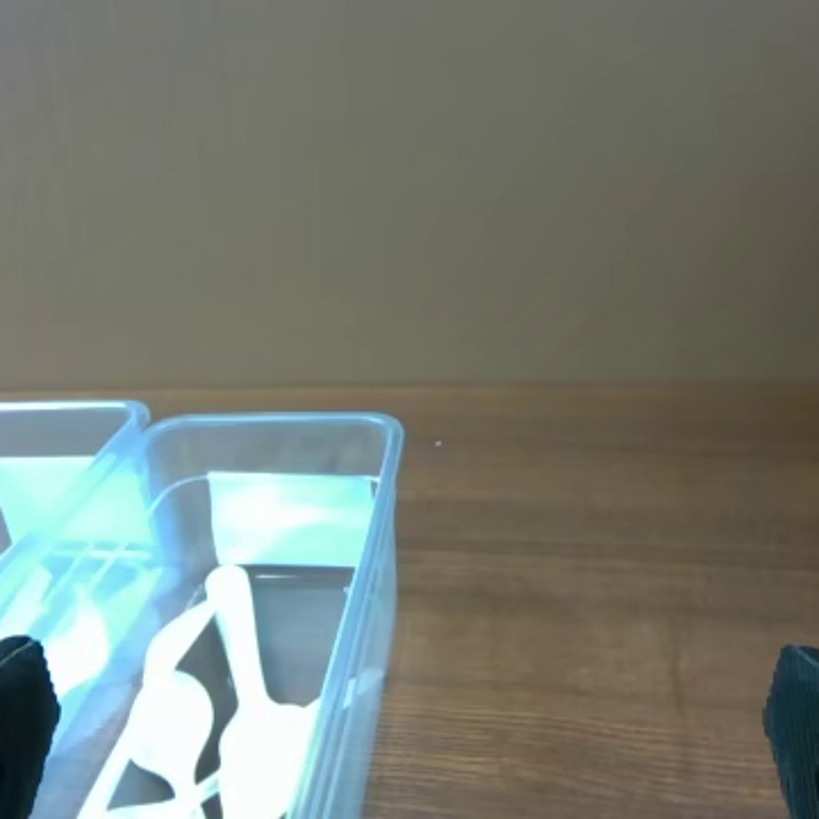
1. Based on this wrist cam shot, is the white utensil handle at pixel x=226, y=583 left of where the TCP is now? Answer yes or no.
yes
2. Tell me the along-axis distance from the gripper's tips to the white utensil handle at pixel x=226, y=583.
0.242 meters
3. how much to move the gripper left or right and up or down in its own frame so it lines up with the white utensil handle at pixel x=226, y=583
0.098 meters left and 0.175 meters down
